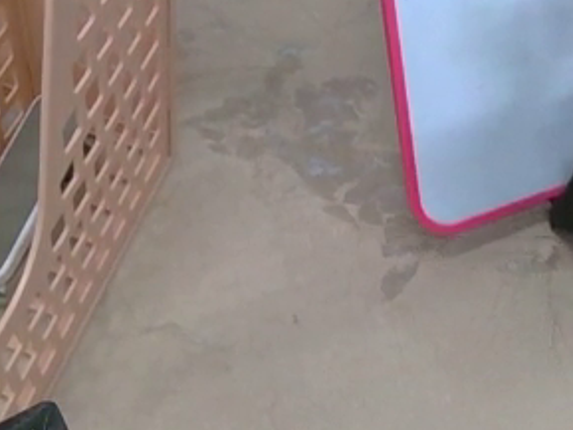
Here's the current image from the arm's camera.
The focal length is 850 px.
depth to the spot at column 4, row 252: 41.2 cm
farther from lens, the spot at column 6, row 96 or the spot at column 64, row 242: the spot at column 6, row 96
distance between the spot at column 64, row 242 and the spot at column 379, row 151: 22.5 cm
